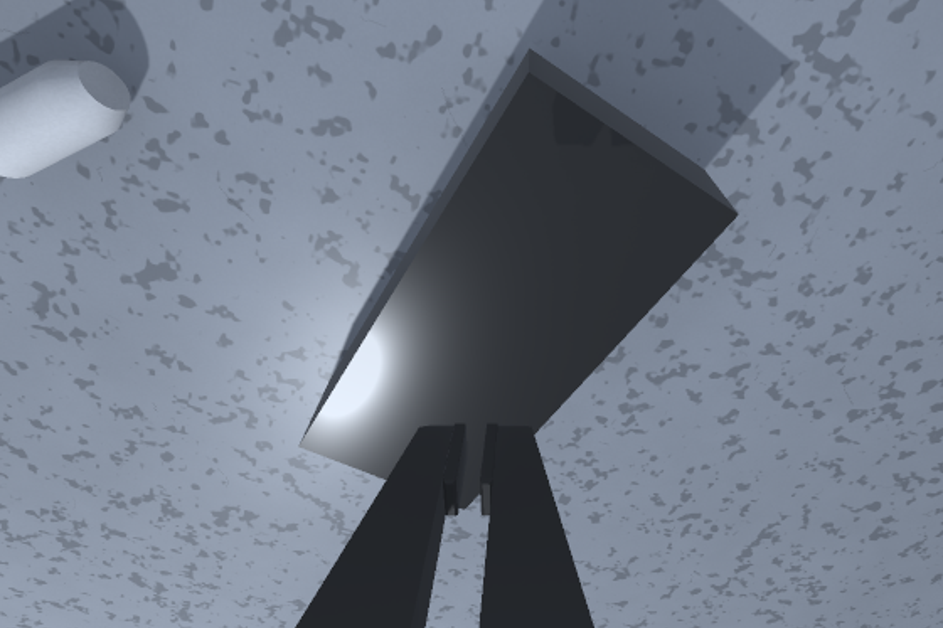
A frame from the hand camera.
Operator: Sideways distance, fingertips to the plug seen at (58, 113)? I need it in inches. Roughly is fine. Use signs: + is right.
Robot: -4
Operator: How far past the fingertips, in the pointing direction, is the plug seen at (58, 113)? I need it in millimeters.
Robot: 47
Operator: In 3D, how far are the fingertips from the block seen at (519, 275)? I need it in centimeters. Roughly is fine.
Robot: 4
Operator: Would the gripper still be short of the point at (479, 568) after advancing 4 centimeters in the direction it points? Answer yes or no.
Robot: yes
